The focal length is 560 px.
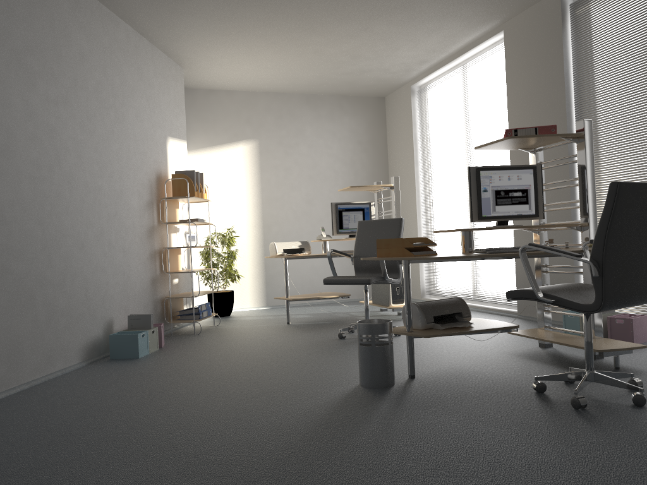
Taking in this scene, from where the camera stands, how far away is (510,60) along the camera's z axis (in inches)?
221

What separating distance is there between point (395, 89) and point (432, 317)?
207 inches

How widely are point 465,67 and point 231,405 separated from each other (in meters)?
5.00

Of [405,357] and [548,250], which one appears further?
[405,357]

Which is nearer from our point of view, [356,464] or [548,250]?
[356,464]

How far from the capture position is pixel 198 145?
7444 millimetres

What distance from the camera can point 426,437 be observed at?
235 cm

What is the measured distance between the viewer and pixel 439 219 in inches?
291

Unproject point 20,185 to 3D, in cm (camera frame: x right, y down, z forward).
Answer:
(-198, -37, 367)

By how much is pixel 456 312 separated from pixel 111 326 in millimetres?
2884

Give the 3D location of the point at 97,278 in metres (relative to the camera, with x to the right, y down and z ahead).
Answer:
(-1.83, 0.29, 4.53)

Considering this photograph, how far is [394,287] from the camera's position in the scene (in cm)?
599

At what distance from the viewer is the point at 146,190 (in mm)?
5486

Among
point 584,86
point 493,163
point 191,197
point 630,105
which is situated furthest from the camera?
point 493,163

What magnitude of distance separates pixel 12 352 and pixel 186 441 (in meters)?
1.73

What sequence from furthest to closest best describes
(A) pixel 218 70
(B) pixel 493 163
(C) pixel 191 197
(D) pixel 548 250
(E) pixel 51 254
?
(A) pixel 218 70, (B) pixel 493 163, (C) pixel 191 197, (E) pixel 51 254, (D) pixel 548 250

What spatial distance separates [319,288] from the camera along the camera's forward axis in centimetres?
795

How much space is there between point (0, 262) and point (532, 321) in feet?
14.8

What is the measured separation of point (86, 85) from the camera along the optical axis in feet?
14.8

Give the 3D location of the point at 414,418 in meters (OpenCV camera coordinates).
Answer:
(0.43, 0.82, 2.61)

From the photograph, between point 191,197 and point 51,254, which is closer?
point 51,254

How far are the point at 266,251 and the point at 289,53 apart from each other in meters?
2.70

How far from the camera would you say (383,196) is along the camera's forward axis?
8307 millimetres
